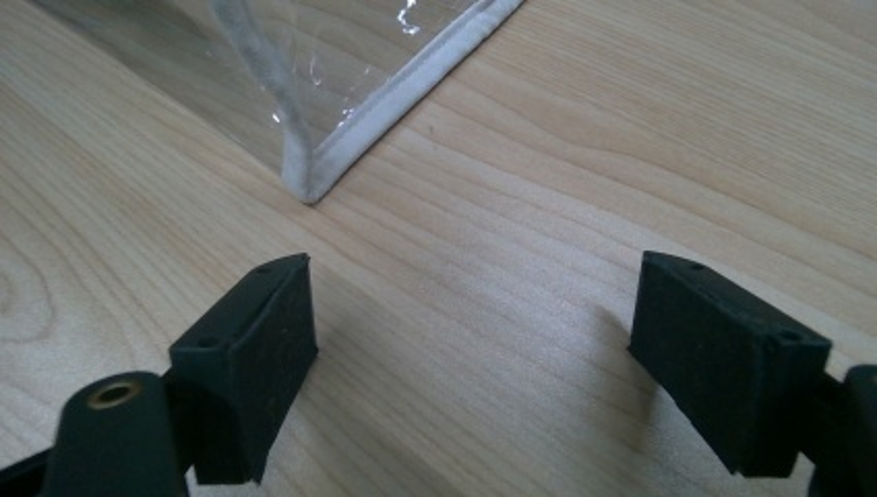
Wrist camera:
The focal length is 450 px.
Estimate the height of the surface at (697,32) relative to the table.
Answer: Around 0.000 m
